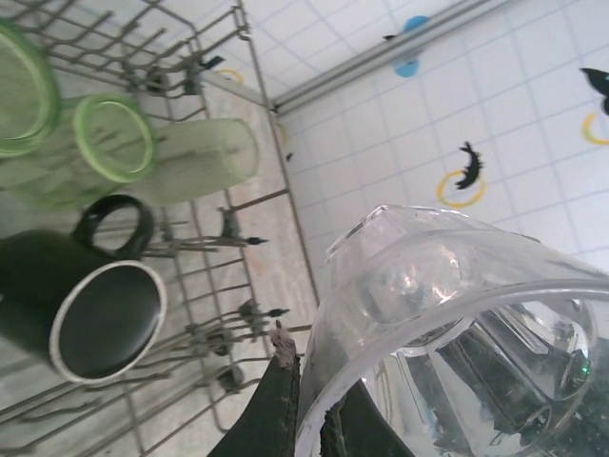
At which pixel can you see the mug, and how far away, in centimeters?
(90, 305), 21.8 centimeters

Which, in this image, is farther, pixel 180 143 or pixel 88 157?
pixel 180 143

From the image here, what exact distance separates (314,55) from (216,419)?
0.612 meters

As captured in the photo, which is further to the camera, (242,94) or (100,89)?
(242,94)

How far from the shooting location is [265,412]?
0.197ft

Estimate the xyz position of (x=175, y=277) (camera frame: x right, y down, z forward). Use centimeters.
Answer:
(-15.0, 5.5, 43.6)

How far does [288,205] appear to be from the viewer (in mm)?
714

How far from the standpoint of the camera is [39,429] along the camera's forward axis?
0.938 ft

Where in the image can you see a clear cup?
(447, 315)

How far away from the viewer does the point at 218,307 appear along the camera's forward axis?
481 millimetres

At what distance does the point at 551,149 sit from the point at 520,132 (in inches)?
2.20

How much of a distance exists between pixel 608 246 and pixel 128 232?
68.9 centimetres

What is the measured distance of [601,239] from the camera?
581 millimetres

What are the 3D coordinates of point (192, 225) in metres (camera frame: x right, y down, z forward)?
(-0.143, -0.007, 0.482)

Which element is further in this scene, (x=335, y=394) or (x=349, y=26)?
(x=349, y=26)

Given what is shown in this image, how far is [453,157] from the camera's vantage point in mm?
678

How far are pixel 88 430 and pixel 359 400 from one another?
34.7 centimetres

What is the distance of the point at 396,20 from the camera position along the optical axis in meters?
0.640

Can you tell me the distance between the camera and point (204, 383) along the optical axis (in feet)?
1.414
